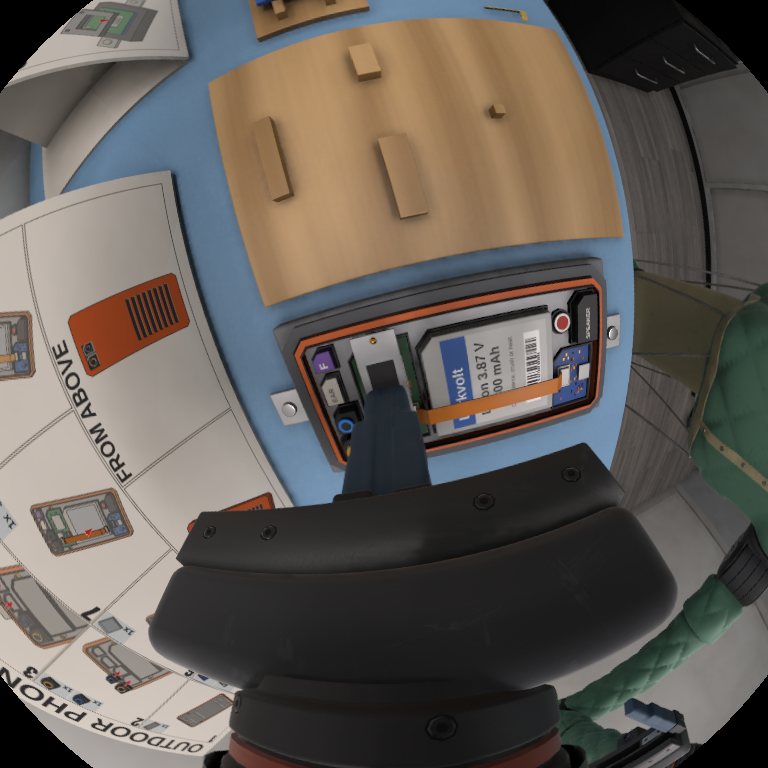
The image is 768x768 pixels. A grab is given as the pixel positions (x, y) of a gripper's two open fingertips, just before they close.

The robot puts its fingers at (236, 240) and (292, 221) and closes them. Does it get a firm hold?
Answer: No

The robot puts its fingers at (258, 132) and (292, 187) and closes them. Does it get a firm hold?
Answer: No

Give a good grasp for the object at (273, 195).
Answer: [[246, 171], [304, 147]]

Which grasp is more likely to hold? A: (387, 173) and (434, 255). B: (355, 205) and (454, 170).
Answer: B

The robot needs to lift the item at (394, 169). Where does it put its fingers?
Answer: [[366, 185], [438, 170]]

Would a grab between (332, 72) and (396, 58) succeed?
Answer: Yes

